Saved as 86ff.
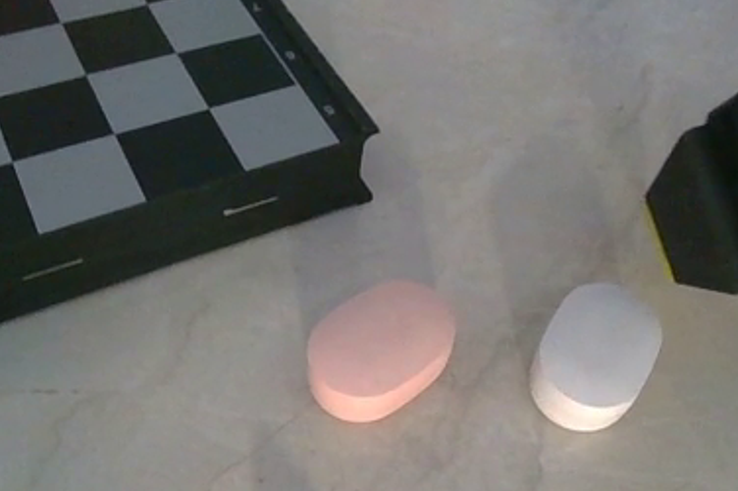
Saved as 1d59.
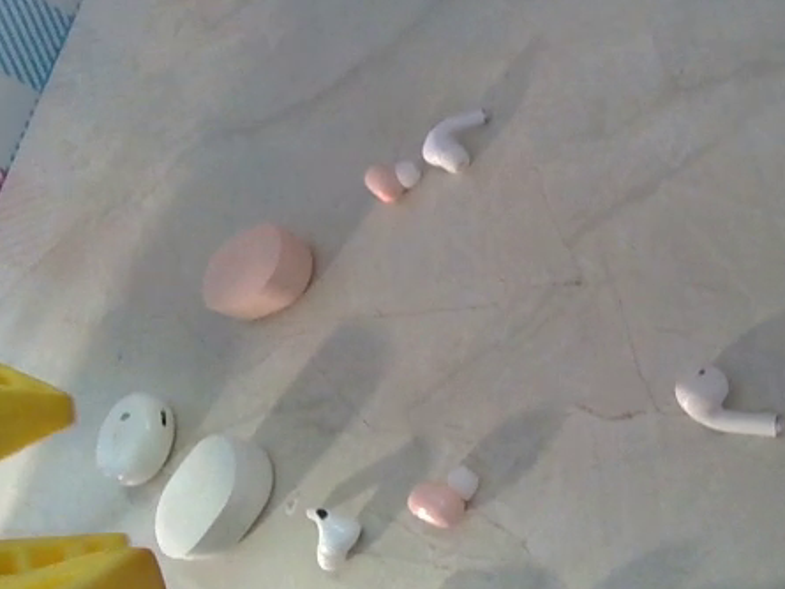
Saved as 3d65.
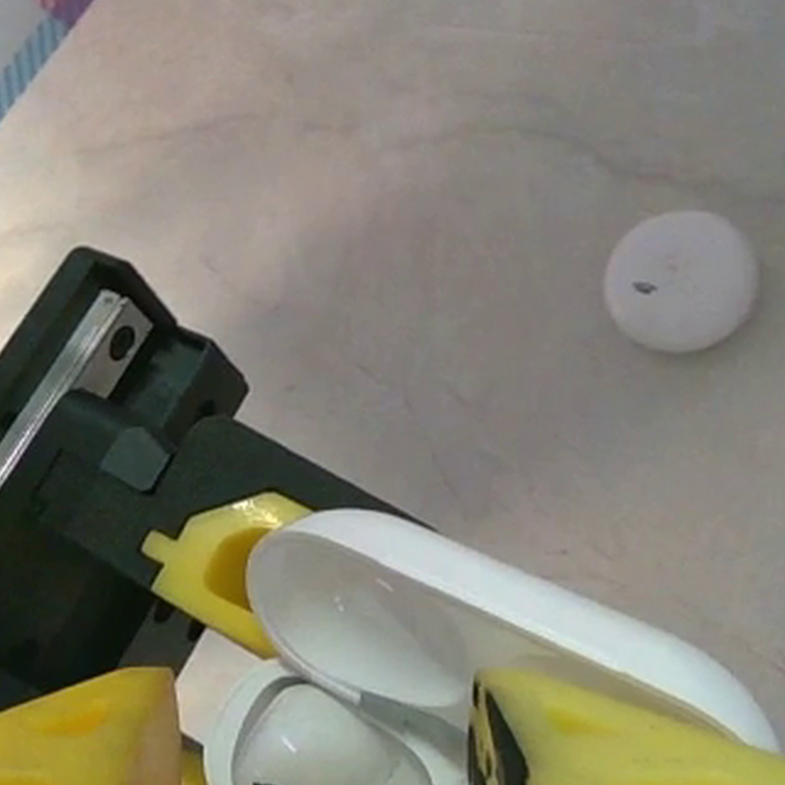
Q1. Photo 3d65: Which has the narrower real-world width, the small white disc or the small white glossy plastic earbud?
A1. small white glossy plastic earbud

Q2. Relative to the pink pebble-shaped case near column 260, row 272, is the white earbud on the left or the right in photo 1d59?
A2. right

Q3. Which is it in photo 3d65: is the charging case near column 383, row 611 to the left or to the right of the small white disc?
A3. left

